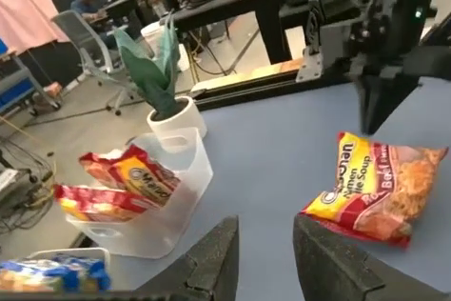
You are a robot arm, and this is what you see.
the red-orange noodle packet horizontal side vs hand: Right.
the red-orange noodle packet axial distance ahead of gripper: 18.4 centimetres.
